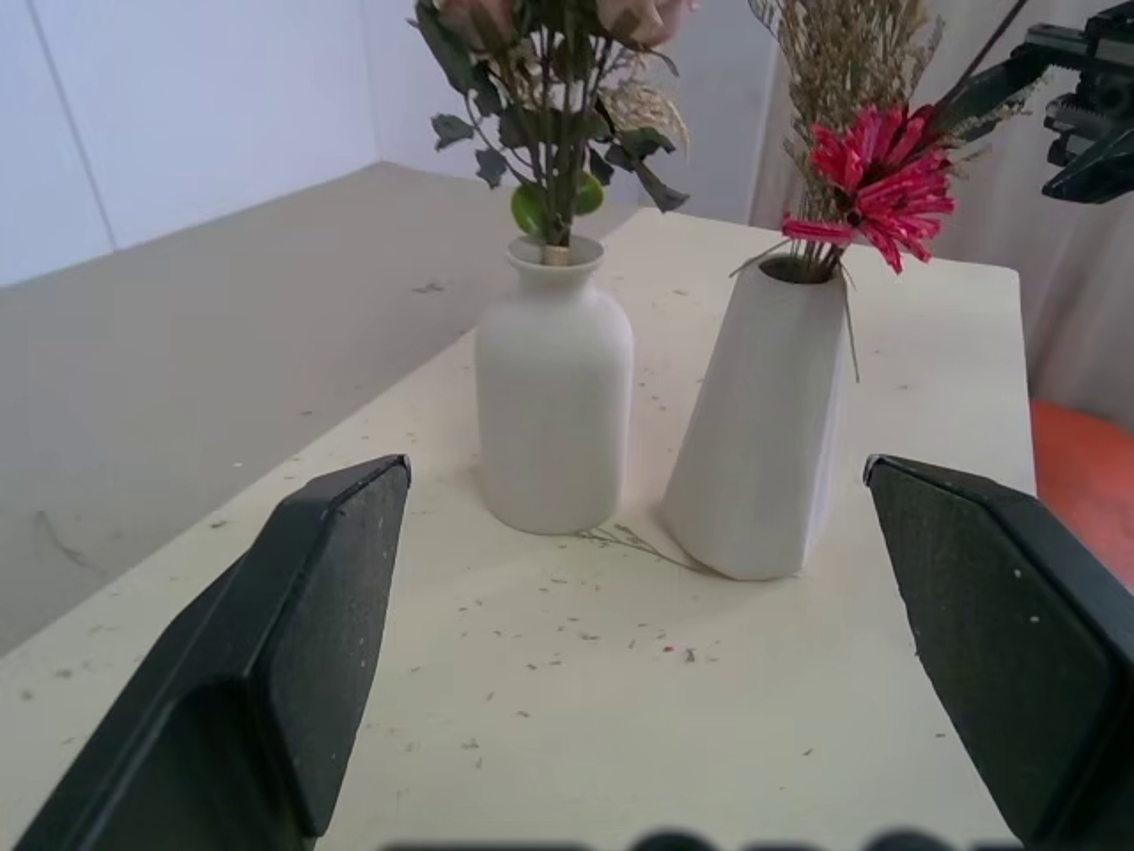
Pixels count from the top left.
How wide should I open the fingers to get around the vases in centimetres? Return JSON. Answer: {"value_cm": 8}
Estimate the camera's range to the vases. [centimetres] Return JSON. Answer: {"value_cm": 32}
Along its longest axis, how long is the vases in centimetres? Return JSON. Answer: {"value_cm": 14}
